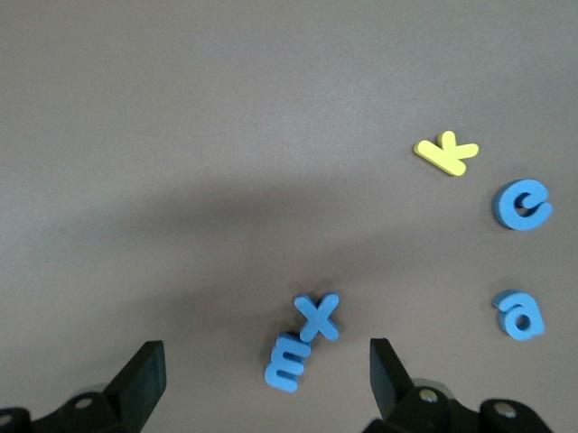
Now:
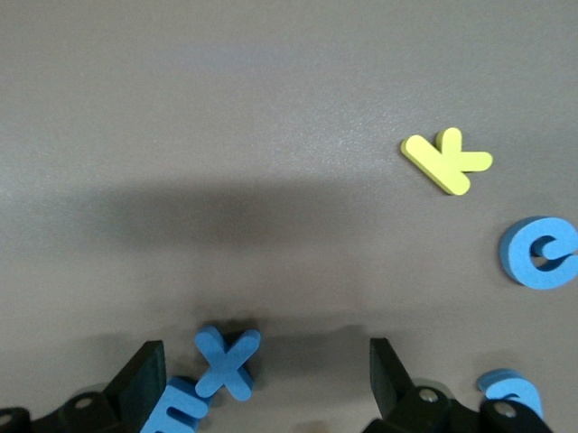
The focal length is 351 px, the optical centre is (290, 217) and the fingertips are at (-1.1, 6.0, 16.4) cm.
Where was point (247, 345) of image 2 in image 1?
[331, 301]
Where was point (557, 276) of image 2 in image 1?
[535, 219]
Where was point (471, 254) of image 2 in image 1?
[474, 214]
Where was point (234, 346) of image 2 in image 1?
[322, 303]
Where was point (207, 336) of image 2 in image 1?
[302, 300]
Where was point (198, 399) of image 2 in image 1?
[302, 343]
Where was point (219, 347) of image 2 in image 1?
[312, 306]
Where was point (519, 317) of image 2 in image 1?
[515, 252]
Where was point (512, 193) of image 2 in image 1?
[496, 167]
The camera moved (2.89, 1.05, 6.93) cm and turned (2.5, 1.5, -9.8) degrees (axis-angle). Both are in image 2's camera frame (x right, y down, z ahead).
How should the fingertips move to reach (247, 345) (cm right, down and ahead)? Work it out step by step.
In image 1: (331, 301)
Lens distortion: small
Corrected for the turn = (331, 301) rotated by (-2.5, -1.5, 9.8) degrees = (306, 322)
Disparity in x = 306 - 247 = 59 px
Pixels from centre = 306 - 290 = 16 px
Depth = (focal length * move right - pixels from centre * move ahead) / disparity = (351 * 2.89 - 16 * 6.93) / 59 = (1014.39 - 110.88) / 59 = 903.51 / 59 = 15.3 cm
Right of the camera = (x - centre x) * depth / focal length = (247 - 290) * 15.3 / 351 = -1.9 cm
Down from the camera = (y - centre y) * depth / focal length = (345 - 217) * 15.3 / 351 = 5.6 cm
From the fingertips = (right, down, depth) - fingertips = (-1.9, 5.6, 15.3) - (-1.1, 6.0, 16.4) = (-0.8, -0.4, -1.1) cm
Between the fingers? yes
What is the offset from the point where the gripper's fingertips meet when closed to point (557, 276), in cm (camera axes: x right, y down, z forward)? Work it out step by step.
In image 1: (535, 219)
Lens distortion: small
Corrected for the turn = (535, 219) rotated by (-2.5, -1.5, 9.8) degrees = (517, 274)
Disparity in x = 517 - 557 = -40 px
Pixels from centre = 517 - 290 = 227 px
Depth = (focal length * move right - pixels from centre * move ahead) / disparity = (351 * 2.89 - 227 * 6.93) / (-40) = (1014.39 - 1573.11) / (-40) = -558.72 / (-40) = 14.0 cm
Right of the camera: about 10.8 cm
Down from the camera: about 2.4 cm
From the fingertips = (right, down, depth) - fingertips = (10.8, 2.4, 14.0) - (-1.1, 6.0, 16.4) = (11.9, -3.6, -2.4) cm
Between the fingers? no
